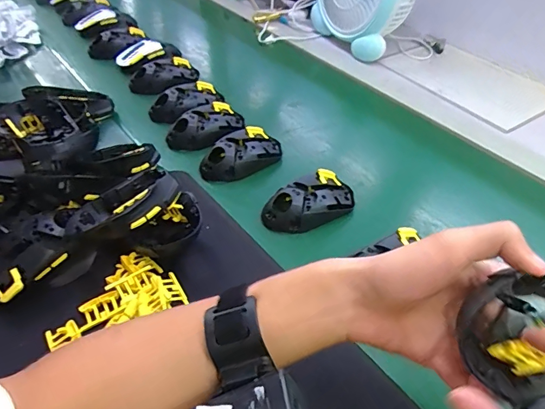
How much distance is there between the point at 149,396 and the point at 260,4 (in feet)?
3.37

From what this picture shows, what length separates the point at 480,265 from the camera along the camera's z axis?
0.807ft

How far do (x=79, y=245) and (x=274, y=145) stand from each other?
290mm

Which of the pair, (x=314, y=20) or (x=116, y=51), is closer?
(x=116, y=51)

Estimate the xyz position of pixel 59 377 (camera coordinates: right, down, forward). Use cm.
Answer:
(-13.6, 11.1, 27.6)

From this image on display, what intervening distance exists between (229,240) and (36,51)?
0.60 m

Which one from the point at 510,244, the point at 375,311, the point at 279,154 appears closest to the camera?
the point at 510,244

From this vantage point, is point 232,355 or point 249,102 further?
point 249,102

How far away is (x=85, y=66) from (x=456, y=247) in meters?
0.78

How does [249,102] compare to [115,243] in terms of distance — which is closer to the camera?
[115,243]

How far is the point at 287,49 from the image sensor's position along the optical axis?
909mm

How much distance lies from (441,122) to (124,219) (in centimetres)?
51.4

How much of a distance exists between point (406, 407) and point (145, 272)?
273mm

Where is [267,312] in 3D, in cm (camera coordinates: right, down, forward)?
(-0.3, 7.2, 27.3)

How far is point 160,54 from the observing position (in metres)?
0.79

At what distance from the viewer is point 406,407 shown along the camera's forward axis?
0.32 metres

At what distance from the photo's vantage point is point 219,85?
4.504 ft

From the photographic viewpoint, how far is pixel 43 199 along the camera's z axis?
46.8 cm

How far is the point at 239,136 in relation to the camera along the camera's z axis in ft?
1.93

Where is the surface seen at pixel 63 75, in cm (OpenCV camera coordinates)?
(-38.3, -23.7, 79.4)

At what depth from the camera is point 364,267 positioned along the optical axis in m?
0.26

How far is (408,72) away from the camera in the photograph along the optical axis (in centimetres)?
83.5

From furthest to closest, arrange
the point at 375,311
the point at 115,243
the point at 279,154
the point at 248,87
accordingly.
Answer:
the point at 248,87, the point at 279,154, the point at 115,243, the point at 375,311
